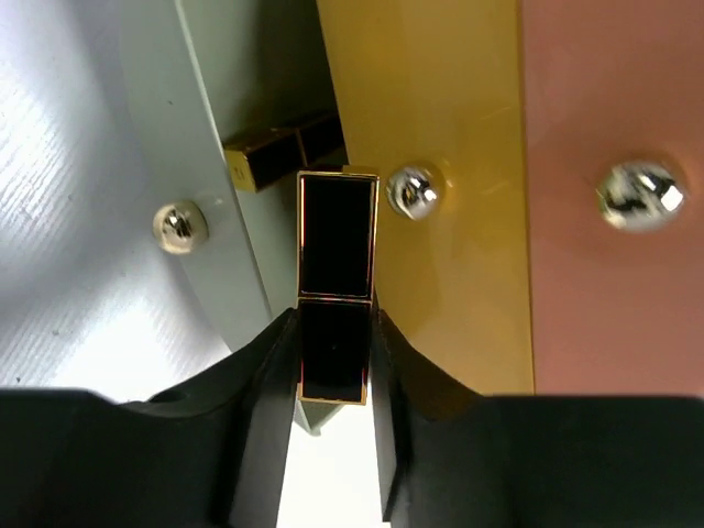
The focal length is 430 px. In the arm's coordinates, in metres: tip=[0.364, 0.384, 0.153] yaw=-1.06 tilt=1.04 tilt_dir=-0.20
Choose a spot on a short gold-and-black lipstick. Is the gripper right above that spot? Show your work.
Short gold-and-black lipstick: at (337, 288)
Going straight down, the gripper lands at: (243, 293)
Error right in the image ≈ -0.012 m (as if seen from straight overhead; perspective puts the point's pixel right of the landing spot)
Error up in the image ≈ 0.015 m
Image right, in the arm's axes = (cos(yaw), sin(yaw)) = (cos(-1.06), sin(-1.06)) = (0.489, -0.872)
Image up, in the arm's axes = (-sin(yaw), cos(yaw)) = (0.872, 0.489)
Move = error right · image right + error up · image up = -0.012 · (0.489, -0.872) + 0.015 · (0.872, 0.489) = (0.007, 0.018) m
Goal = tip + move = (0.364, 0.384) + (0.007, 0.018) = (0.371, 0.402) m
Length of the move = √(0.007² + 0.018²) = 0.019 m
Lined up (within 0.02 m)? 0.019 < 0.02, so yes
